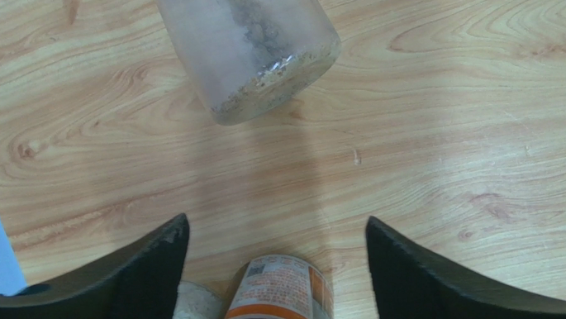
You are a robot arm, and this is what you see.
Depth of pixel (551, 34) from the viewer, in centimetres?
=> 16.9 centimetres
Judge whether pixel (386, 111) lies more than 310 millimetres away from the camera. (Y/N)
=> N
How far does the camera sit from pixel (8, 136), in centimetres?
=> 21.0 centimetres
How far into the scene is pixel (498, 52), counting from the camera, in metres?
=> 0.173 metres
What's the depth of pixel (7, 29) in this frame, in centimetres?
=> 19.9 centimetres
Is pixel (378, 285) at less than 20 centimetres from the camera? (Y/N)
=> Y
